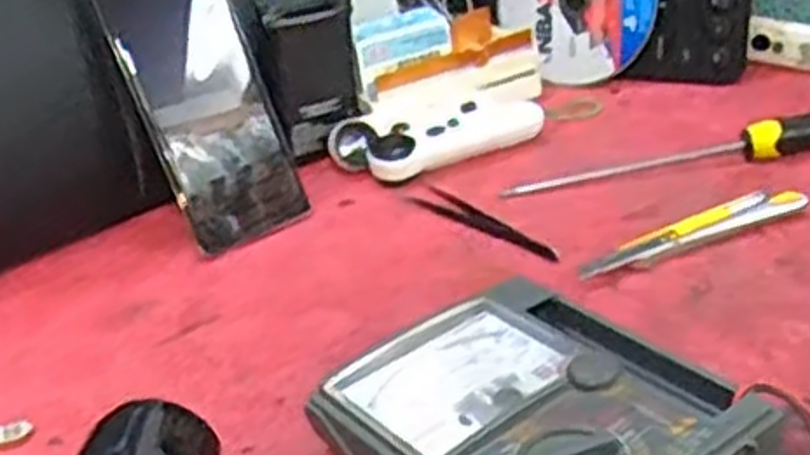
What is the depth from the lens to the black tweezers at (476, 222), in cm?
62.1
